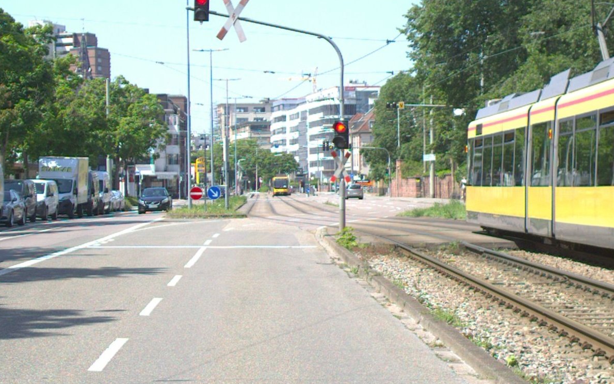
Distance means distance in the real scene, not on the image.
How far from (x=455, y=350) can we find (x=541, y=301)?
23.0 ft

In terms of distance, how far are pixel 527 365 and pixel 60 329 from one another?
5959mm

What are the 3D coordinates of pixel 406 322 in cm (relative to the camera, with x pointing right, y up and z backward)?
(108, -141, -1923)

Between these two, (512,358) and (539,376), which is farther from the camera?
(512,358)

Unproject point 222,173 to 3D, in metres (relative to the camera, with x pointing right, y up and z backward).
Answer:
(-3.73, 0.81, -77.58)

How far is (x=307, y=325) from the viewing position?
18570mm

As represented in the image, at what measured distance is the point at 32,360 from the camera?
15011 mm

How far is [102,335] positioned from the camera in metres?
17.3

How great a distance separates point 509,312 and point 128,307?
452cm

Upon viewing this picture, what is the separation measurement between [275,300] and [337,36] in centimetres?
2379

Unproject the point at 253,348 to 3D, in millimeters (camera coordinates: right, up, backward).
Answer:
(-488, -1399, -15948)

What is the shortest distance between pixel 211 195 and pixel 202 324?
2328 inches

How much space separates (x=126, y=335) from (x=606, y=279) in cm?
1166

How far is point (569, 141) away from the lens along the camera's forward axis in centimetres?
3357

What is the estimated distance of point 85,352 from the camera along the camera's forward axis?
1555 cm

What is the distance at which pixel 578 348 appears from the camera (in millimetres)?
16539

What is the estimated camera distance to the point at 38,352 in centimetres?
1554

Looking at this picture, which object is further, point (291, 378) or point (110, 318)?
point (110, 318)

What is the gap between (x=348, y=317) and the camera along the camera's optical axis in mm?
19878

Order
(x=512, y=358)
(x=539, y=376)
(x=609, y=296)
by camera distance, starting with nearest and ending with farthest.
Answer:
(x=539, y=376)
(x=512, y=358)
(x=609, y=296)

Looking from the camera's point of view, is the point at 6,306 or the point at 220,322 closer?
the point at 220,322

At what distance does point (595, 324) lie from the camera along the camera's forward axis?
19359 millimetres

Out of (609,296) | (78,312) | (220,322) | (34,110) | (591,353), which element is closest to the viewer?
(591,353)
